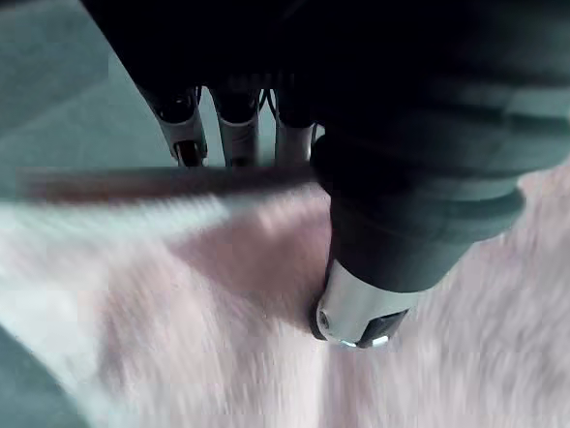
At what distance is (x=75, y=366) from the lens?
0.14m

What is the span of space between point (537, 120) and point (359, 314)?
0.06 metres

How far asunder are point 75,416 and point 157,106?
5.46 inches

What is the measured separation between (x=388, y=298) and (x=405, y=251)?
0.01 metres

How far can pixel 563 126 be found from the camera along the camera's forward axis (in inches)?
2.02

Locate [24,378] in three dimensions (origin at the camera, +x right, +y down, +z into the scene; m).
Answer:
(-0.117, 0.074, 0.135)

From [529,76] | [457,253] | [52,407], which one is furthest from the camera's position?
[52,407]

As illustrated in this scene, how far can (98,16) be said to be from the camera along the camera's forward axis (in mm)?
83

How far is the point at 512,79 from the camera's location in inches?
1.75

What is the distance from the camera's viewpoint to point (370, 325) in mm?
81

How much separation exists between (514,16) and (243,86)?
0.231ft

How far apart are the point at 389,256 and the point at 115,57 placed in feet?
0.76

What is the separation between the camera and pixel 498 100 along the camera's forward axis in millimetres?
47

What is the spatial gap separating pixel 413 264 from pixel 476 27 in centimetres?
5.3

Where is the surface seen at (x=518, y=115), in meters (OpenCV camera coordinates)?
(0.040, -0.017, 0.048)

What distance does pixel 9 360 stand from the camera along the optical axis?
136mm

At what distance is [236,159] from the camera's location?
0.453 ft

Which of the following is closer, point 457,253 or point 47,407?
point 457,253

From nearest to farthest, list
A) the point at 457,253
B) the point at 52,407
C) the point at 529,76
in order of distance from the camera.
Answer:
the point at 529,76, the point at 457,253, the point at 52,407

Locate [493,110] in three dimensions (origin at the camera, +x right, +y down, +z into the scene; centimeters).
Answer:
(3.5, -1.7, 4.8)

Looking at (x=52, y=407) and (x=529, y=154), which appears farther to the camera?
(x=52, y=407)

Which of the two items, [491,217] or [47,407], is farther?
[47,407]

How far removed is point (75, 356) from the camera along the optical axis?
5.49 inches
